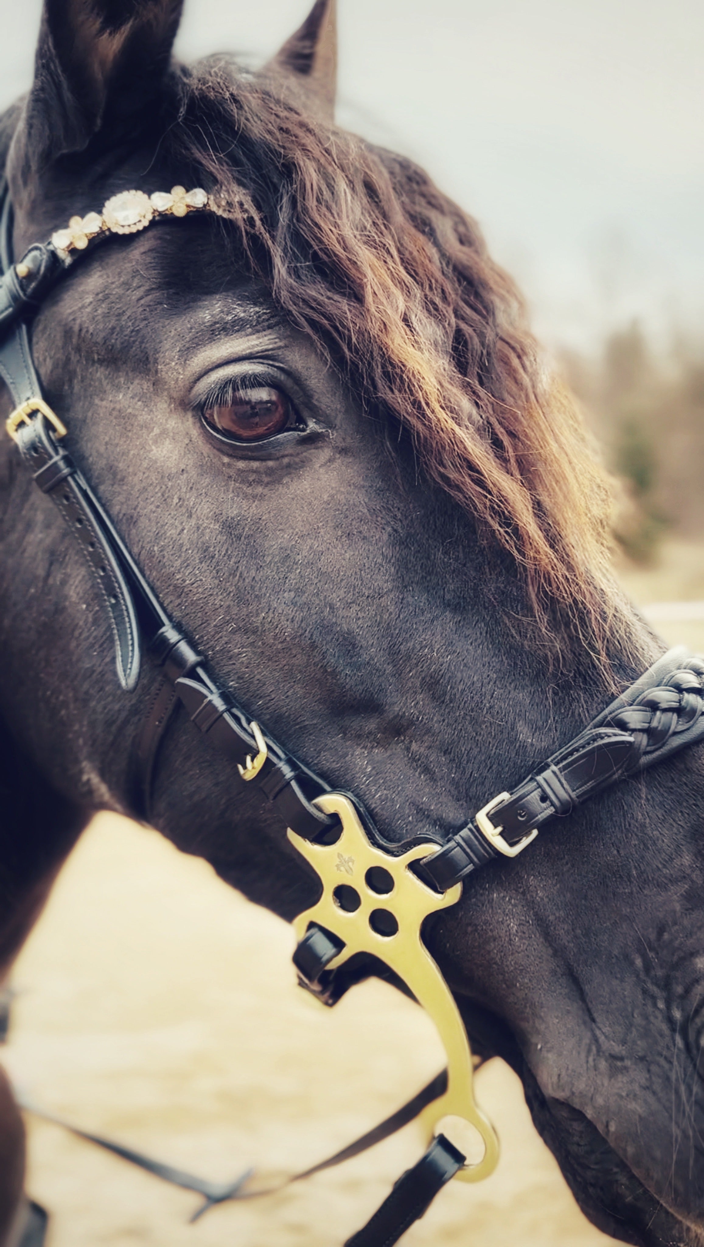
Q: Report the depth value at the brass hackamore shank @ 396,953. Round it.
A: 0.47 meters
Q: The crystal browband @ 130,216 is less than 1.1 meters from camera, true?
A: yes
